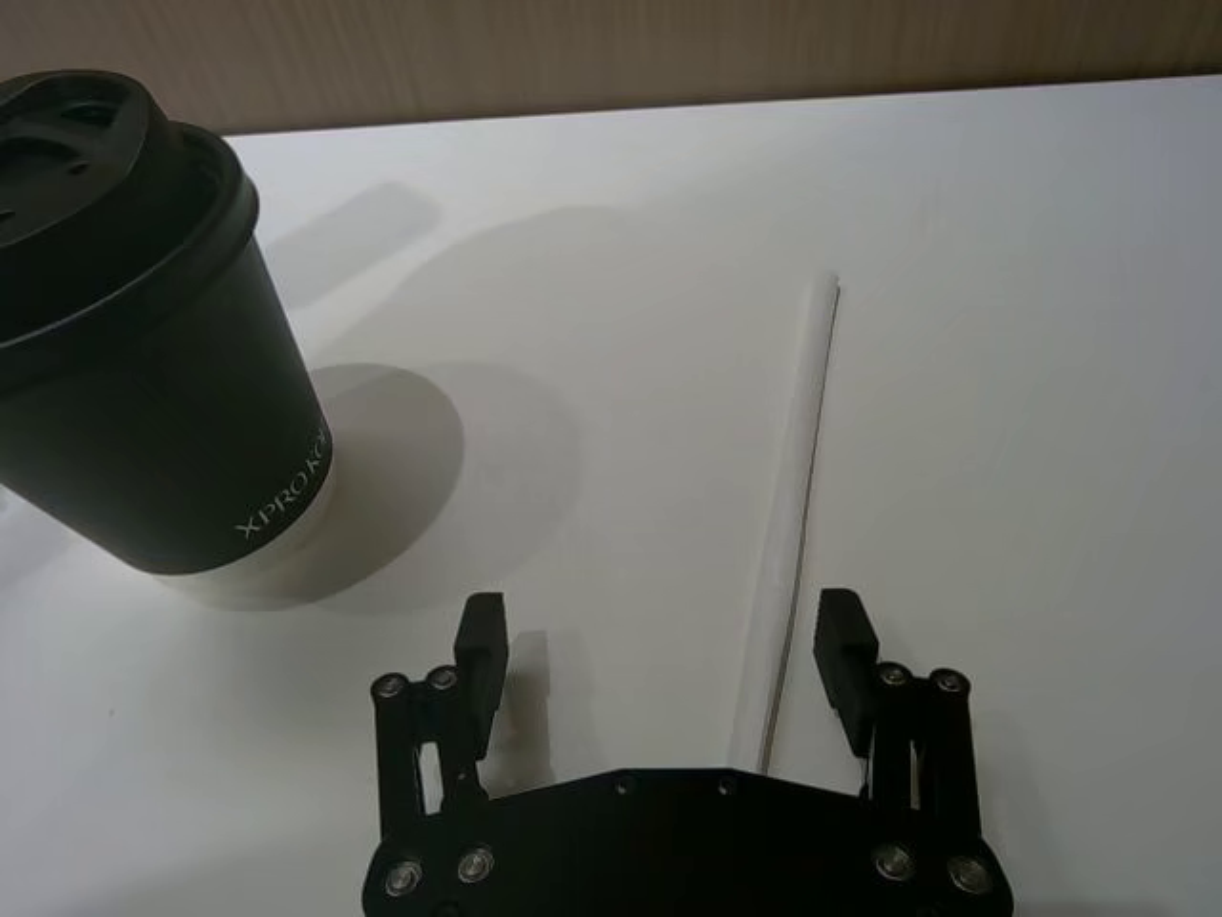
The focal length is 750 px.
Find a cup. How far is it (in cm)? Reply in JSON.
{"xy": [144, 346], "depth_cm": 13.9}
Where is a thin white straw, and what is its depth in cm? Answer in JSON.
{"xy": [791, 507], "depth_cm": 20.5}
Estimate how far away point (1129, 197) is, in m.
0.283
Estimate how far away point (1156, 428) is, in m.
0.214
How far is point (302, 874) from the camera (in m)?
0.157
